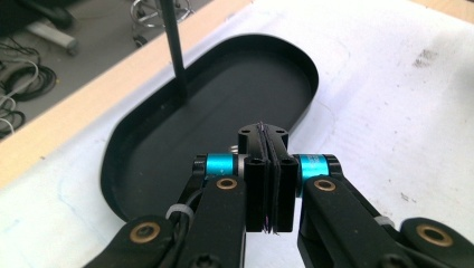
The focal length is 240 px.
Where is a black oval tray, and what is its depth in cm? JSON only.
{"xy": [252, 78], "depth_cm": 34.3}
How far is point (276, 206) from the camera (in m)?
0.08
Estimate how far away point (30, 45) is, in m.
1.36
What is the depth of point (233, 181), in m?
0.07
